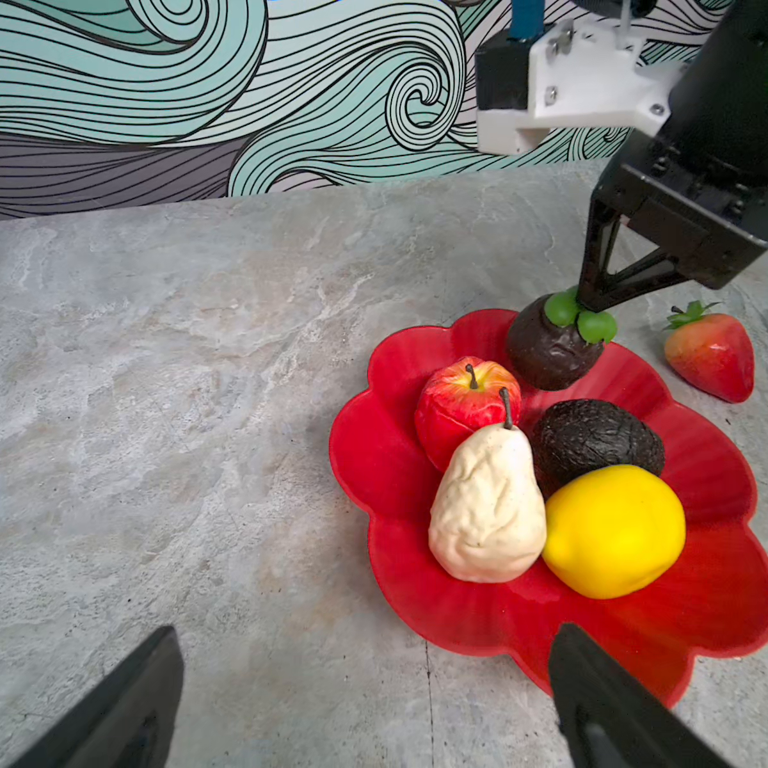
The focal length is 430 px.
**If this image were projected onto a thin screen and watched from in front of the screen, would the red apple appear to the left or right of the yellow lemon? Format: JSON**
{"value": "left"}

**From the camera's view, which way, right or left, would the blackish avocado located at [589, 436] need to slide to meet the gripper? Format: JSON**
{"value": "left"}

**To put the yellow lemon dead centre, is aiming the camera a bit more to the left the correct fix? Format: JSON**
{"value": "no"}

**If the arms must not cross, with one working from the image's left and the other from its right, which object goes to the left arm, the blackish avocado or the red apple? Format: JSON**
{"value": "the red apple"}

